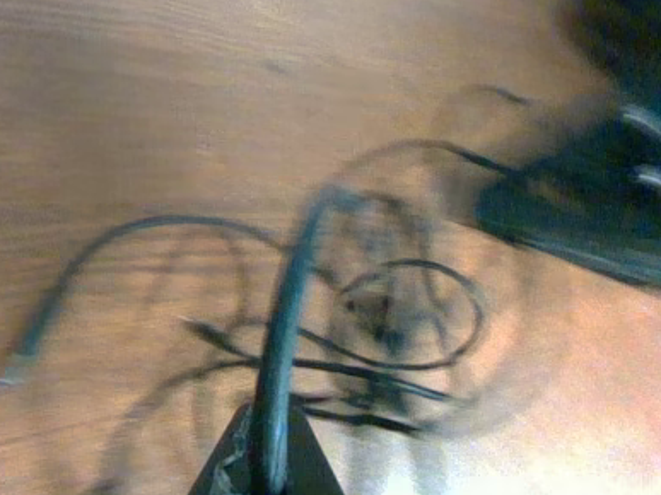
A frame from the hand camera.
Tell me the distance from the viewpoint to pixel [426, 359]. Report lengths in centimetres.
39.2 centimetres.
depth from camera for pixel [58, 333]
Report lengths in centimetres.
26.0 centimetres.
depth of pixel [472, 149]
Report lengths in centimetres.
53.0 centimetres.
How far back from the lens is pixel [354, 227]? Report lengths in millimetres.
403 millimetres.
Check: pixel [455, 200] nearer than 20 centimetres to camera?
Nope.
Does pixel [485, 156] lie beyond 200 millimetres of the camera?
Yep.
